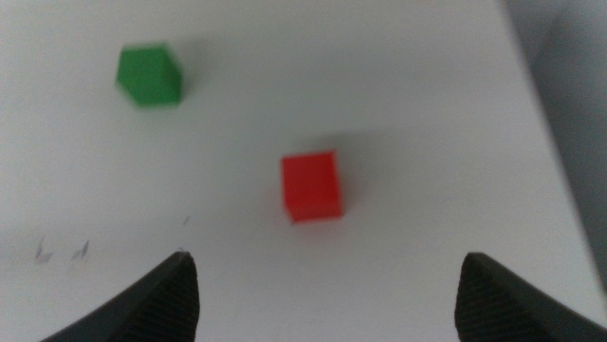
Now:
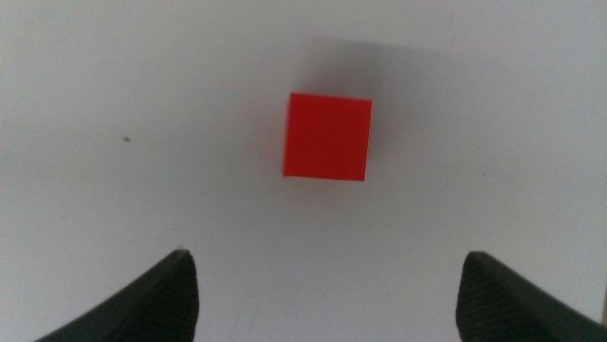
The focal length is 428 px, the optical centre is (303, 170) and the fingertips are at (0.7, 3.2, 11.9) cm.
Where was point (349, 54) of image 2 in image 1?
[323, 141]
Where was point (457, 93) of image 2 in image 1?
[406, 151]
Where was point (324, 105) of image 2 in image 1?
[303, 159]
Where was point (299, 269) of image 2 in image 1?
[317, 294]
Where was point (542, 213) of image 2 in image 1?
[506, 219]
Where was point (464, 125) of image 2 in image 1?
[418, 170]
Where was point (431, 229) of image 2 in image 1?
[417, 246]
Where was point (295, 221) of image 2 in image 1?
[307, 256]
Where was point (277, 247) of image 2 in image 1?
[297, 278]
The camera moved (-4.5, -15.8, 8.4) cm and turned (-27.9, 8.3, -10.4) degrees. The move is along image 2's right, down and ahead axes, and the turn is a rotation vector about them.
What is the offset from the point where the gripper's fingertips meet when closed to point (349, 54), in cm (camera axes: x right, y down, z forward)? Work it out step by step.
In image 1: (323, 141)
Lens distortion: small
Without the rotation = (323, 141) rotated by (27.9, -8.3, 10.4) degrees = (285, -96)
Disparity in y = -96 - 54 = -150 px
Pixels from centre = -96 - 170 = -266 px
Depth = (focal length * move down - pixels from centre * move ahead) / disparity = (428 * (-15.8) - (-266) * 8.4) / (-150) = (-6762.4 - (-2234.4)) / (-150) = -4528 / (-150) = 30.2 cm
Right of the camera = (x - centre x) * depth / focal length = (349 - 303) * 30.2 / 428 = 3.2 cm
Down from the camera = (y - centre y) * depth / focal length = (54 - 170) * 30.2 / 428 = -8.2 cm
Offset = (right, down, depth) - fingertips = (3.2, -8.2, 30.2) - (0.7, 3.2, 11.9) = (2.5, -11.4, 18.3) cm
Between the fingers? no
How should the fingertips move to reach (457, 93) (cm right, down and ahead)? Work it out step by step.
In image 1: (406, 151)
Lens distortion: small
Without the rotation = (406, 151) rotated by (27.9, -8.3, 10.4) degrees = (374, -60)
Disparity in y = -60 - 93 = -153 px
Pixels from centre = -60 - 170 = -230 px
Depth = (focal length * move down - pixels from centre * move ahead) / disparity = (428 * (-15.8) - (-230) * 8.4) / (-153) = (-6762.4 - (-1932)) / (-153) = -4830.4 / (-153) = 31.6 cm
Right of the camera = (x - centre x) * depth / focal length = (457 - 303) * 31.6 / 428 = 11.4 cm
Down from the camera = (y - centre y) * depth / focal length = (93 - 170) * 31.6 / 428 = -5.7 cm
Offset = (right, down, depth) - fingertips = (11.4, -5.7, 31.6) - (0.7, 3.2, 11.9) = (10.7, -8.9, 19.7) cm
Between the fingers? no
